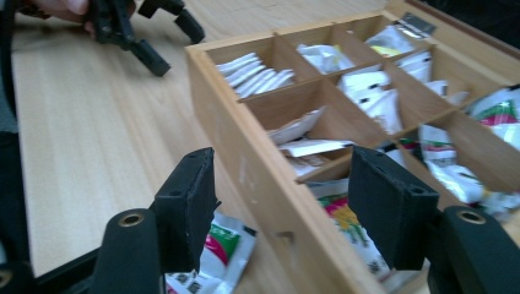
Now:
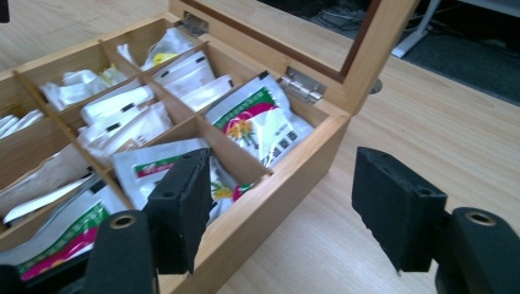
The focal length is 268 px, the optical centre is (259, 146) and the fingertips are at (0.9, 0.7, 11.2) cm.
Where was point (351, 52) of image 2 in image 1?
out of view
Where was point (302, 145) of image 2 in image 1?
out of view
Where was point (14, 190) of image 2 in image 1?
[282, 132]
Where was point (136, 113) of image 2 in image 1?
[380, 93]
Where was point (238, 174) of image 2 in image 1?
[487, 178]
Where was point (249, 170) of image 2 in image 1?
[512, 178]
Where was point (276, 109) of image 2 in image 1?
[519, 124]
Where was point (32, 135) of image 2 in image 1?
[303, 89]
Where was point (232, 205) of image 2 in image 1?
out of view
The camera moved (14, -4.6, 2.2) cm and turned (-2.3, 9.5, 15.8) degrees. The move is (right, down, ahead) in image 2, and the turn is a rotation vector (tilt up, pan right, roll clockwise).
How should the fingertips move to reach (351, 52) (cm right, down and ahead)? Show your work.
In image 1: out of view, so can't triangulate
Depth ≈ 18.2 cm
Right of the camera = (x − centre x) × depth ÷ focal length = (351 − 259) × 18.2 ÷ 268 = 6.2 cm
Down from the camera = (y − centre y) × depth ÷ focal length = (52 − 146) × 18.2 ÷ 268 = -6.4 cm
From the fingertips = (right, down, depth) − fingertips = (6.2, -6.4, 18.2) − (0.9, 0.7, 11.2) = (5.3, -7.1, 7.0) cm
Is that point where the fingertips would close? no
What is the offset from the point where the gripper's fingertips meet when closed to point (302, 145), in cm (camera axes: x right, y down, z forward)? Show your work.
In image 1: out of view, so can't triangulate
Depth ≈ 17.5 cm
Right of the camera = (x − centre x) × depth ÷ focal length = (302 − 259) × 17.5 ÷ 268 = 2.8 cm
Down from the camera = (y − centre y) × depth ÷ focal length = (145 − 146) × 17.5 ÷ 268 = -0.1 cm
From the fingertips = (right, down, depth) − fingertips = (2.8, -0.1, 17.5) − (0.9, 0.7, 11.2) = (1.9, -0.8, 6.3) cm
Is that point where the fingertips would close? no
